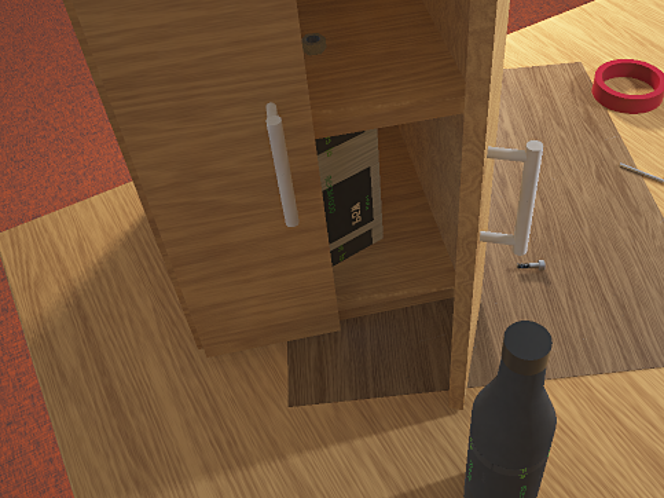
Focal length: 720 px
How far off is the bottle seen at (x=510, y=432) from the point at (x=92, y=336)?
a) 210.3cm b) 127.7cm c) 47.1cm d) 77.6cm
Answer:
c)
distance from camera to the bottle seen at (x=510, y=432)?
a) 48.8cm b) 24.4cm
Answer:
a)
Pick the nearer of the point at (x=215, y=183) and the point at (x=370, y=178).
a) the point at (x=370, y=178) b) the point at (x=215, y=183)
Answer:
b)
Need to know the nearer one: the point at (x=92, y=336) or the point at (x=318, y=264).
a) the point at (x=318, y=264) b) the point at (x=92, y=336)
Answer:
a)
